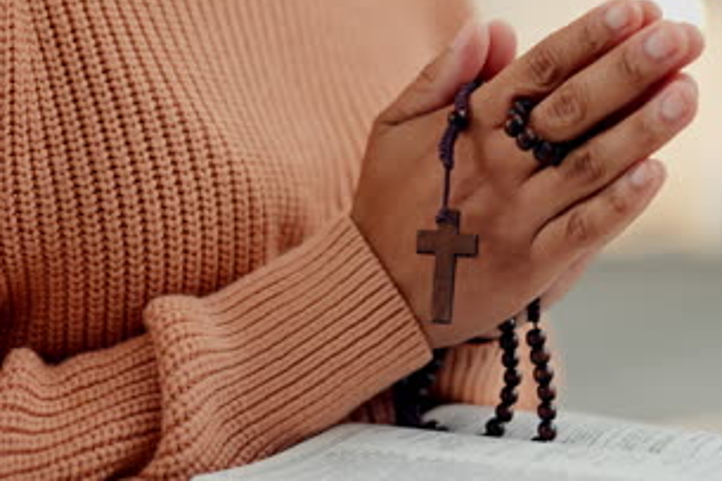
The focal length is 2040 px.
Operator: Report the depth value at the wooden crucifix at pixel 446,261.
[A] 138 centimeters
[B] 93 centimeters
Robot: [B]
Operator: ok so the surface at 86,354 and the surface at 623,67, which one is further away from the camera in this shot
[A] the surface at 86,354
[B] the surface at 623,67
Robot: [A]
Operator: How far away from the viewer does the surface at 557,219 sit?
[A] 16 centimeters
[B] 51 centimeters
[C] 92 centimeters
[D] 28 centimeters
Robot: [C]
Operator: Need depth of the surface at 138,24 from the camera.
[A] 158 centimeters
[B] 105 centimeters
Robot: [B]
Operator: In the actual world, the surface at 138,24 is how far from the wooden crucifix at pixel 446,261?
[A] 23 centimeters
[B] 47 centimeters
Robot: [A]
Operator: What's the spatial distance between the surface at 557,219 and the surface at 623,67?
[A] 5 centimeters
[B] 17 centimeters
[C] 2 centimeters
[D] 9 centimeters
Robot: [D]
